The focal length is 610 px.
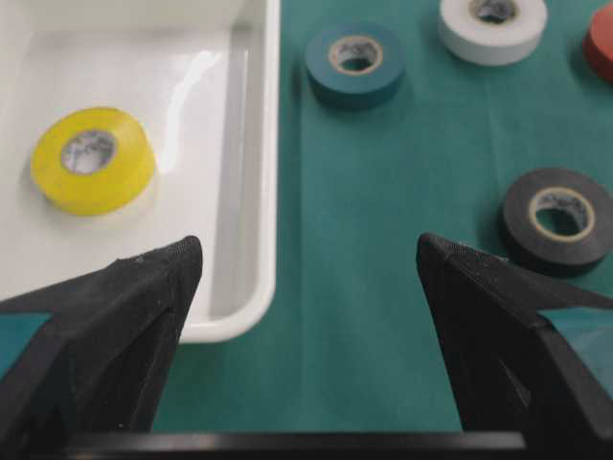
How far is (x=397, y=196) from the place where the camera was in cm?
39.0

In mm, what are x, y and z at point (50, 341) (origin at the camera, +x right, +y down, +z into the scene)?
(-38, 18, 93)

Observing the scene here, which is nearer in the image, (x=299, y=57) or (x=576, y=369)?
(x=576, y=369)

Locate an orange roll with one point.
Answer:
(600,43)

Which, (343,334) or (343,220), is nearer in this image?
(343,334)

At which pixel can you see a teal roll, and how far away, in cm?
(356,64), 44.6 cm

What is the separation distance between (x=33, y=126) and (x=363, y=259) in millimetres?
253

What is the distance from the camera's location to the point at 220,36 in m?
0.469

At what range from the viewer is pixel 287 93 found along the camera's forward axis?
1.440 feet

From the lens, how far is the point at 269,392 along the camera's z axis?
1.084 ft

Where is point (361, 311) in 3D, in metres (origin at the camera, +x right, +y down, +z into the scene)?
(0.037, 0.050, 0.351)

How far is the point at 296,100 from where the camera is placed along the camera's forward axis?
0.435 meters

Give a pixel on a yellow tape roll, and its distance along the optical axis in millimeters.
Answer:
(93, 158), 411 millimeters

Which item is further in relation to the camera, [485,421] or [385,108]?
[385,108]

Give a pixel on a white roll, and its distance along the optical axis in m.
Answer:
[494,28], 0.434 m

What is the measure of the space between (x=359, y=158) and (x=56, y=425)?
13.13 inches

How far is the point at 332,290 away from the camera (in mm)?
359

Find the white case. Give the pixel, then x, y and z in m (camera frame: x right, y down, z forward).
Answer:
(256, 191), at (-0.025, -0.020, 0.363)

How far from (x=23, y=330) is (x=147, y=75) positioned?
38.4cm

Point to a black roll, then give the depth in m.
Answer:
(559, 219), 0.375 m

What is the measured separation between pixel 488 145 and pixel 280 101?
147mm

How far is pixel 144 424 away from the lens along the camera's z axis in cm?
12.9

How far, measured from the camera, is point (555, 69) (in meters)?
0.438
